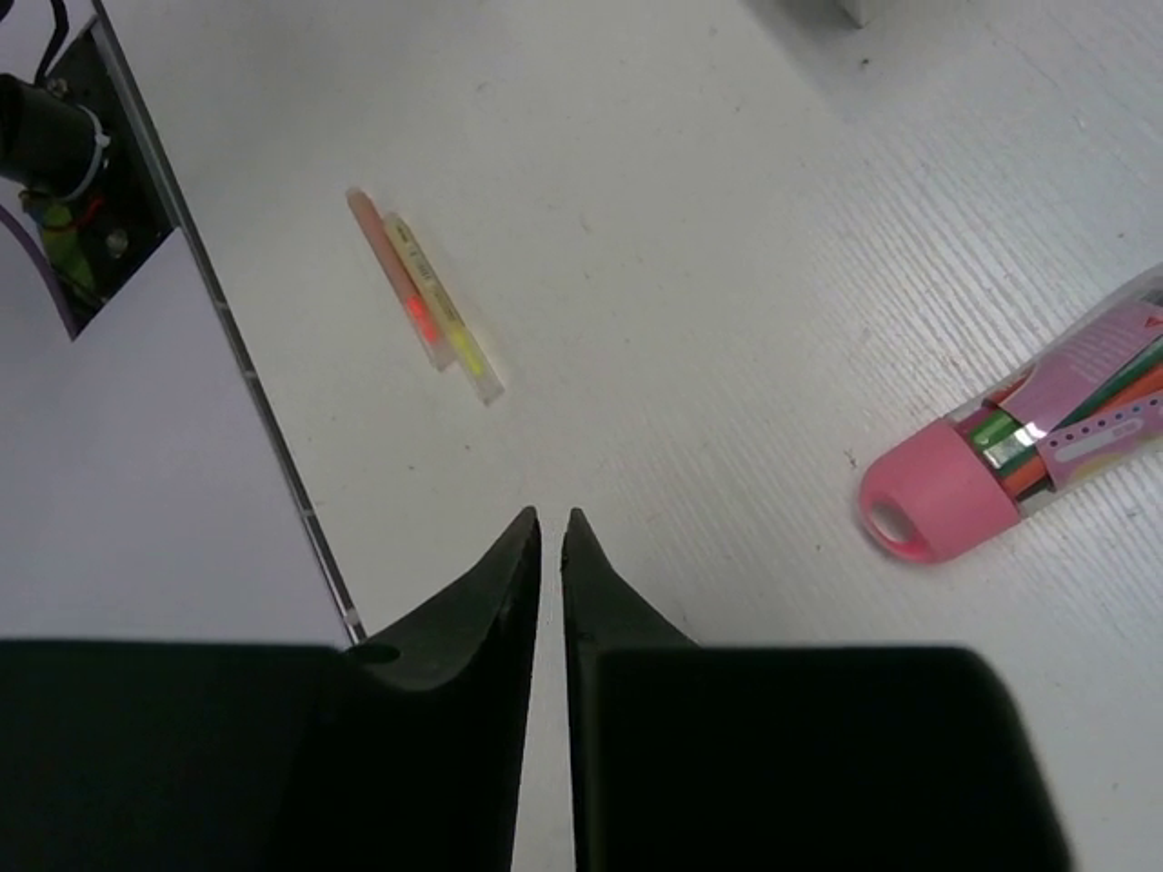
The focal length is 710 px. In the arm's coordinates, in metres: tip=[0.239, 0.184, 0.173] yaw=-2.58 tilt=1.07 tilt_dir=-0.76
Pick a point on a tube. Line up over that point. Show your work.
Tube: at (1080, 409)
Where the gripper would land: (724, 534)
Error right in the image ≈ 0.119 m
Error up in the image ≈ 0.037 m
Image right, in the arm's axes = (cos(yaw), sin(yaw)) = (cos(-2.58), sin(-2.58)) = (-0.846, -0.533)
Image up, in the arm's axes = (-sin(yaw), cos(yaw)) = (0.533, -0.846)
Move = error right × image right + error up × image up = 0.119 × (-0.846, -0.533) + 0.037 × (0.533, -0.846) = (-0.081, -0.095) m
New position = tip + move = (0.239, 0.184) + (-0.081, -0.095) = (0.158, 0.089) m
Distance to move = √((-0.081)² + (-0.095)²) = 0.125 m
Already lined up (within 0.02 m)? 0.125 ≥ 0.02, so no
